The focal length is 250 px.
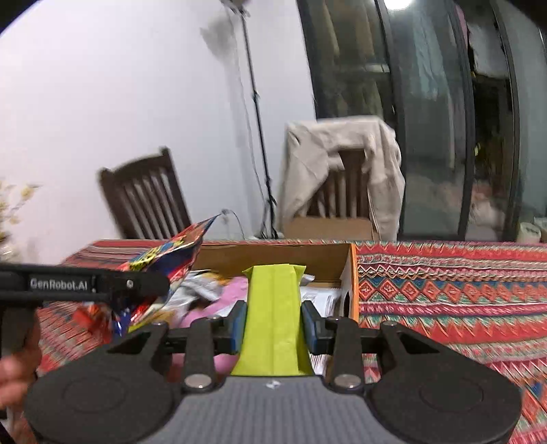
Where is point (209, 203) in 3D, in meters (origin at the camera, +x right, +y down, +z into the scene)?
(-0.383, -0.255, 1.447)

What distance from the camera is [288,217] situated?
115.2 centimetres

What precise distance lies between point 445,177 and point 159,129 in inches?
86.97

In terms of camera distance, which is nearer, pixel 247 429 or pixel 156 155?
pixel 247 429

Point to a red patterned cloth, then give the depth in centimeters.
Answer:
[444,294], 30.8 centimeters

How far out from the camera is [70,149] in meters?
0.592

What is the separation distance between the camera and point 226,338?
0.090 metres

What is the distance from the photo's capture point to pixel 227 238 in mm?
1654

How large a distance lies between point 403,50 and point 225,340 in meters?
2.370

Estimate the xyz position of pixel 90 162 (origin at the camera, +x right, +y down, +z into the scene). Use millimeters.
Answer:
(-641, -295, 680)

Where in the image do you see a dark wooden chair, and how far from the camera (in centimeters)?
[147,205], 93.7 centimeters

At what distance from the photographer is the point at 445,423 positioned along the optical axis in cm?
3.4

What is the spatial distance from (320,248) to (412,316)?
0.532 ft

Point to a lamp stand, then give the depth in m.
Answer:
(260, 137), 1.478 m

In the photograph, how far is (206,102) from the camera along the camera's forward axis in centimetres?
133.5

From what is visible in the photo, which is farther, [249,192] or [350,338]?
[249,192]

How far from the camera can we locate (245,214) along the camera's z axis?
1.908 metres

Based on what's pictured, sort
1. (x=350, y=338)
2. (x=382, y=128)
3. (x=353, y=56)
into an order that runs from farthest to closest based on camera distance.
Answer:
(x=353, y=56)
(x=382, y=128)
(x=350, y=338)

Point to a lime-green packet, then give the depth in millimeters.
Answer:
(274, 314), 125 millimeters

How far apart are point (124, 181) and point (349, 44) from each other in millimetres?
1754

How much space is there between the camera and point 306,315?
0.380 ft

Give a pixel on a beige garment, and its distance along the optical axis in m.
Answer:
(329,143), 0.988 m
